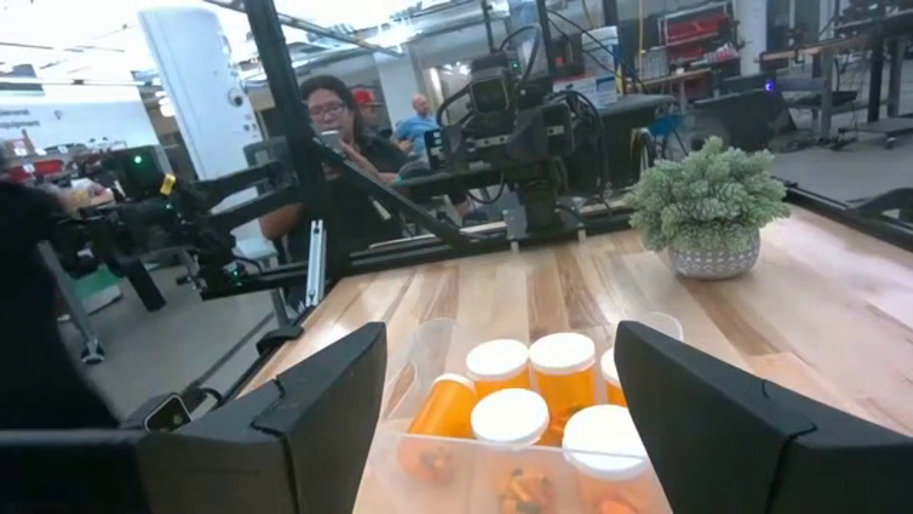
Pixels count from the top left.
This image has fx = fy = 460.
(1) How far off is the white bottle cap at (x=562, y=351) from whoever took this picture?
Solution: Roughly 32 cm.
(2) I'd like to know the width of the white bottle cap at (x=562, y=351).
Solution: Roughly 4 cm.
